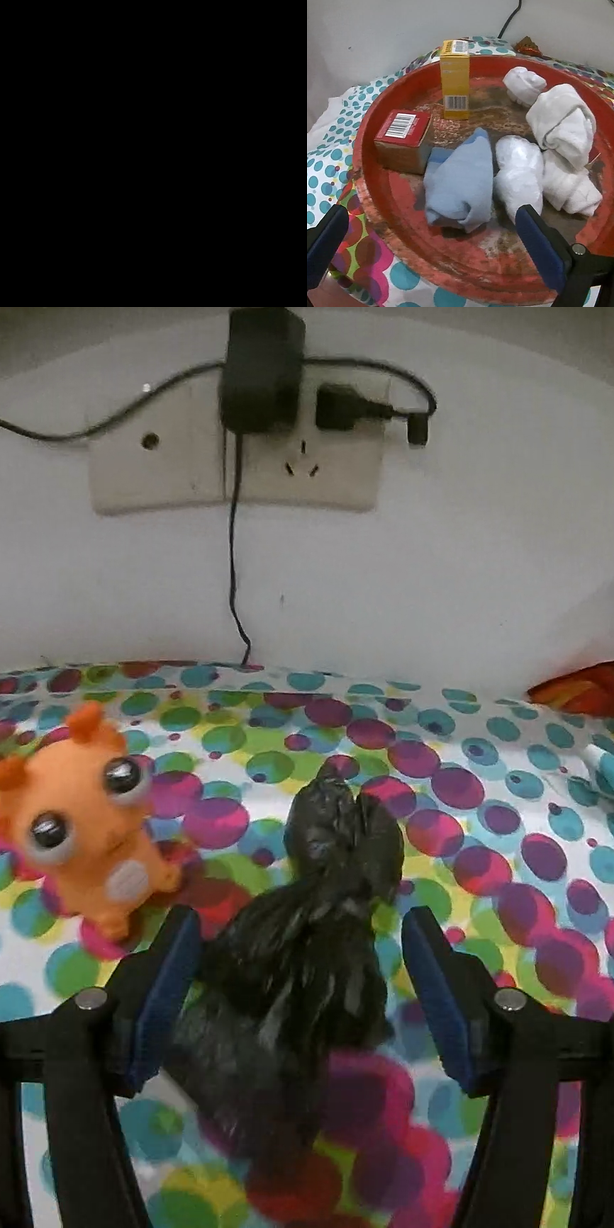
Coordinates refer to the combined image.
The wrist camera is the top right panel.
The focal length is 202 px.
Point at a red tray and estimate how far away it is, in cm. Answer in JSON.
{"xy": [509, 282], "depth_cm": 12.1}
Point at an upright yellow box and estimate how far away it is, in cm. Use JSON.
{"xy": [455, 79], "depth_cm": 20.7}
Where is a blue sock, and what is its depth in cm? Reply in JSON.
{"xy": [461, 184], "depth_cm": 13.5}
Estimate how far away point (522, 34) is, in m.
0.367
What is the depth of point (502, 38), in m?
0.392
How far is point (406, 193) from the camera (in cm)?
18.7
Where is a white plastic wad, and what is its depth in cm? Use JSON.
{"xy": [519, 175], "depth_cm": 14.2}
